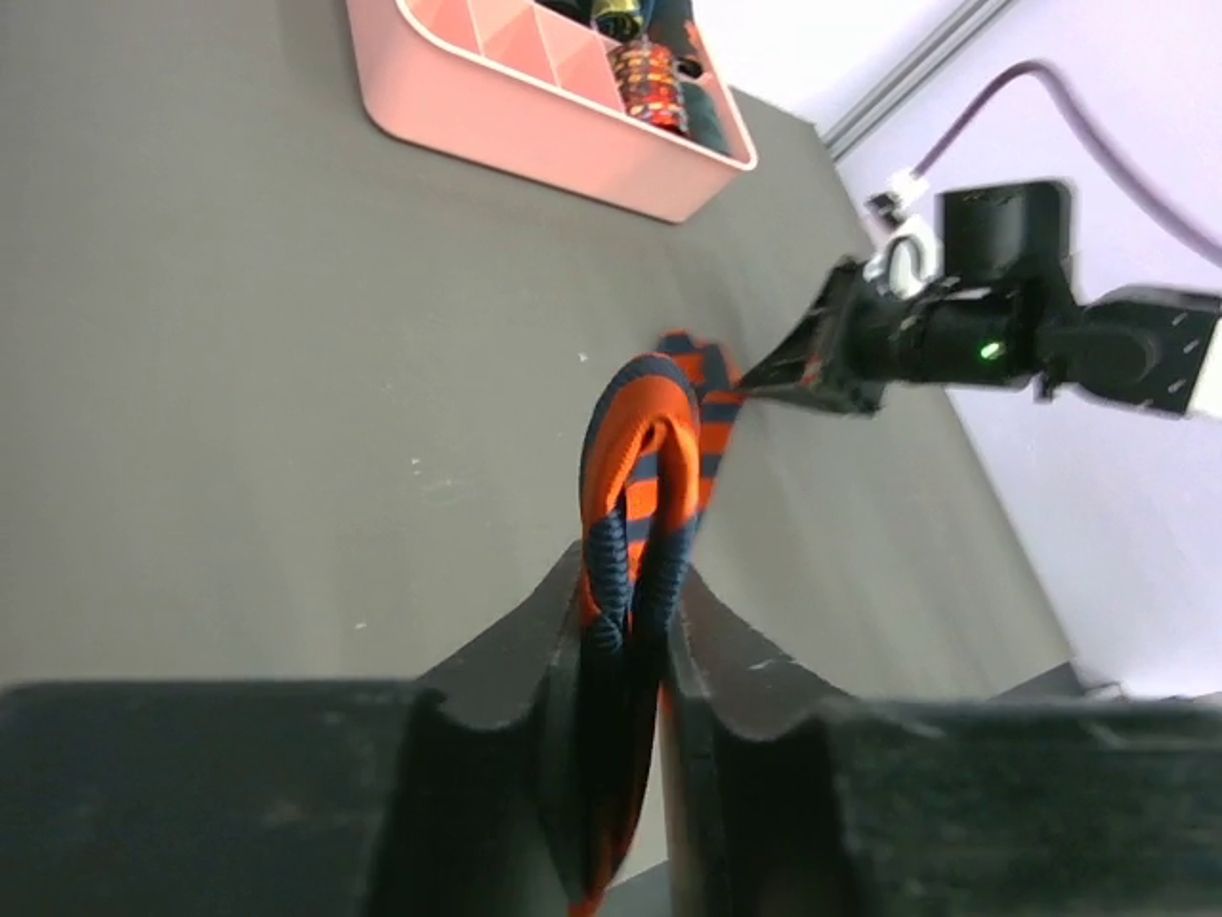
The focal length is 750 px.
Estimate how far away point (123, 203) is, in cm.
35.8
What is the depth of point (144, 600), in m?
0.29
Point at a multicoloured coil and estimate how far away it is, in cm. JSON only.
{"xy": [642, 65], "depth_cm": 55.3}
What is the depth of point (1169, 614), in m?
0.73
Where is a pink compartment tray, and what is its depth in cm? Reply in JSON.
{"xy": [499, 85], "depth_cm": 46.0}
